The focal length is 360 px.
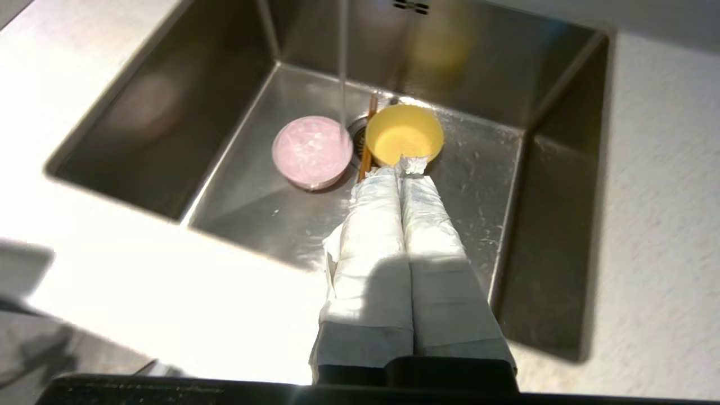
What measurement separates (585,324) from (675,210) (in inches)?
5.81

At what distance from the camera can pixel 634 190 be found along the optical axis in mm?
342

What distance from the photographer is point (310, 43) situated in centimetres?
62.2

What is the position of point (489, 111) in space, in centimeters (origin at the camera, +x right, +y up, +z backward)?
(21.6, 15.5, -61.5)

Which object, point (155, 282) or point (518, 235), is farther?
point (518, 235)

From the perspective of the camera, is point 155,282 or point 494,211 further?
point 494,211

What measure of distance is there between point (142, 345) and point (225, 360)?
0.221 feet

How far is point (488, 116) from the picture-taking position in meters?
0.624

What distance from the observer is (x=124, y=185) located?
448 mm

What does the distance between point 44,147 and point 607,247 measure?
1.771ft

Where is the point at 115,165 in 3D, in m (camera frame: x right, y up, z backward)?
(-0.293, 0.044, -0.428)

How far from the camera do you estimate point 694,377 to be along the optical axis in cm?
26.4

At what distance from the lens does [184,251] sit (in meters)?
0.313

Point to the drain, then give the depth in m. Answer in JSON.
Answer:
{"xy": [357, 130], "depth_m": 0.633}

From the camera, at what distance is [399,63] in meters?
0.593

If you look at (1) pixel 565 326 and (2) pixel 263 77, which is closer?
(1) pixel 565 326

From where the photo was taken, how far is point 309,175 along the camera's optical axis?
56.9 centimetres

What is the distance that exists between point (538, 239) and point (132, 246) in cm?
44.0
